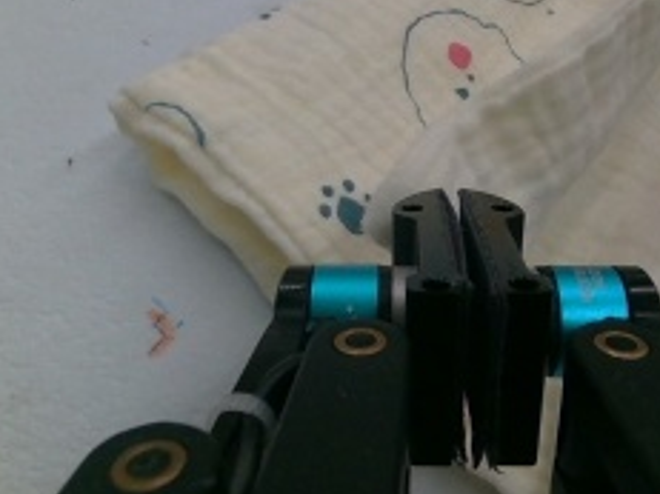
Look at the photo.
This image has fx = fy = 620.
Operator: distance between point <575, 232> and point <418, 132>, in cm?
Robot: About 5.0 centimetres.
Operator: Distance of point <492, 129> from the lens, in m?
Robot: About 0.145 metres.
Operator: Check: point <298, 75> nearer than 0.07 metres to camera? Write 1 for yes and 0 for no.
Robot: 0
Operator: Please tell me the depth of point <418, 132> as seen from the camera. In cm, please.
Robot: About 16.2 centimetres.
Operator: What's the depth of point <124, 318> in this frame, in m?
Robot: About 0.142 metres.
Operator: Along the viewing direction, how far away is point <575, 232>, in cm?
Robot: About 16.1 centimetres.
